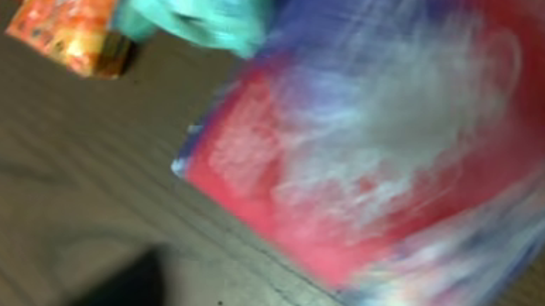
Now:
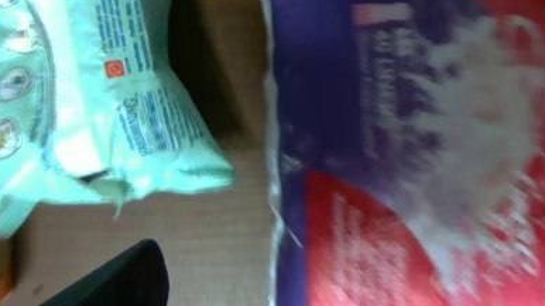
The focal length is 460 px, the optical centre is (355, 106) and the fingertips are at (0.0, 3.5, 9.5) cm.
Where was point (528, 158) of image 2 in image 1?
[443, 156]
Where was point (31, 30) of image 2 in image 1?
out of view
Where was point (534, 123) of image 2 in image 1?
[468, 132]
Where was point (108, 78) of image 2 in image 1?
out of view
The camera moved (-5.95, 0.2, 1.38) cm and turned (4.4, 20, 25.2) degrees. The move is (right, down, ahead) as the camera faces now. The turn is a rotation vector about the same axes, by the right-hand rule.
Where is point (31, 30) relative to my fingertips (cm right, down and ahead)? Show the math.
In image 1: out of view, so can't triangulate
Depth ≈ 14.8 cm
Right of the camera ≈ -10.6 cm
Down from the camera ≈ -2.5 cm
From the fingertips = (right, down, depth) - fingertips = (-10.6, -2.5, 14.8) - (0.0, 3.5, 9.5) = (-10.6, -6.0, 5.3) cm
Is that point where the fingertips would close? no
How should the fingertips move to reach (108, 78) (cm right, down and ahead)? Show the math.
In image 1: out of view, so can't triangulate
Depth ≈ 14.2 cm
Right of the camera = (x - centre x) · depth / focal length = (108 - 355) · 14.2 / 460 = -7.6 cm
Down from the camera = (y - centre y) · depth / focal length = (78 - 106) · 14.2 / 460 = -0.9 cm
From the fingertips = (right, down, depth) - fingertips = (-7.6, -0.9, 14.2) - (0.0, 3.5, 9.5) = (-7.6, -4.4, 4.7) cm
Is that point where the fingertips would close? no
